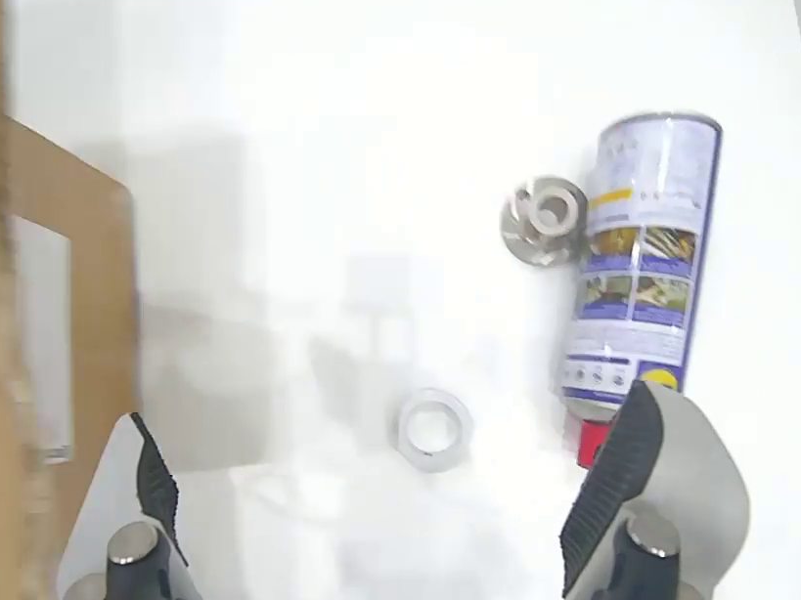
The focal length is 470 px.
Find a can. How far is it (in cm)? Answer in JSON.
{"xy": [643, 270], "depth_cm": 24.3}
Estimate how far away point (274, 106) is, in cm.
31.6
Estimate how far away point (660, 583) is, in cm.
7.0
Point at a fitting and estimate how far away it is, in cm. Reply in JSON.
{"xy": [543, 222], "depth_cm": 29.4}
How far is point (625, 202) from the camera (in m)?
0.248
